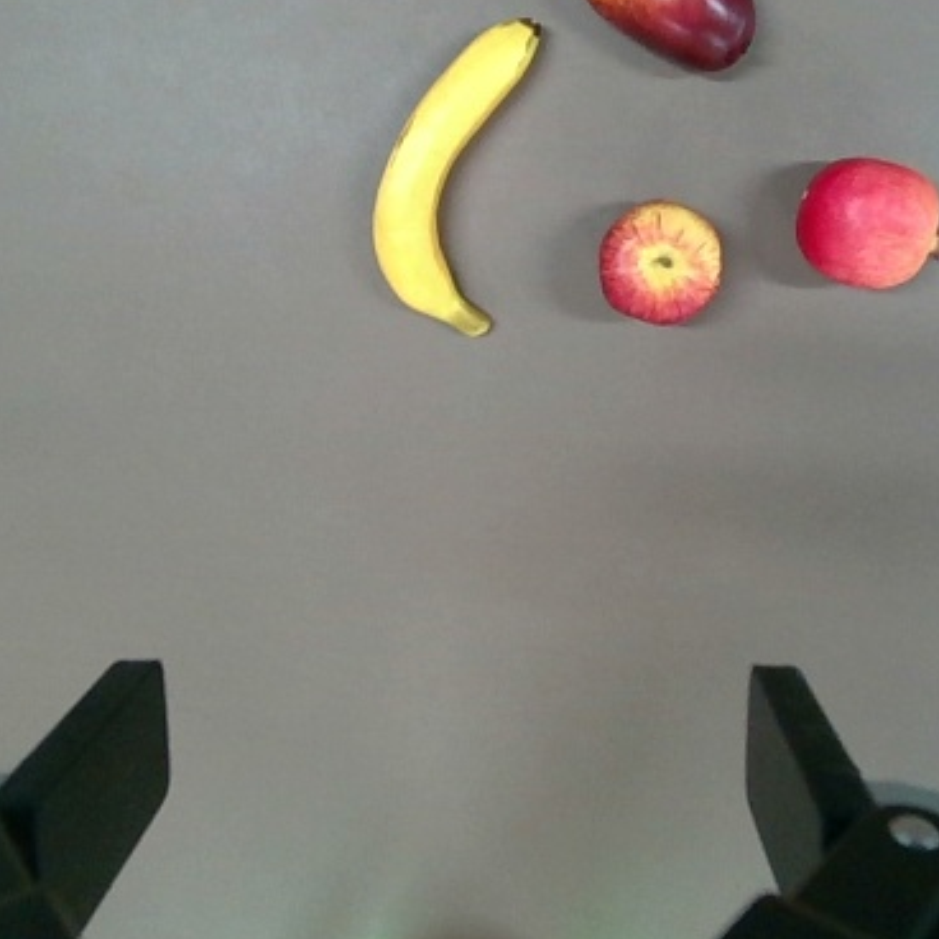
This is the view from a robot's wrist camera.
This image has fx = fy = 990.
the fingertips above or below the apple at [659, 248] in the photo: below
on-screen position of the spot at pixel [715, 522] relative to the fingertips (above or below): above
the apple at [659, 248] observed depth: 55.7 centimetres
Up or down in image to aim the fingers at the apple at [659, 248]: up
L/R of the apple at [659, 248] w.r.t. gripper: right
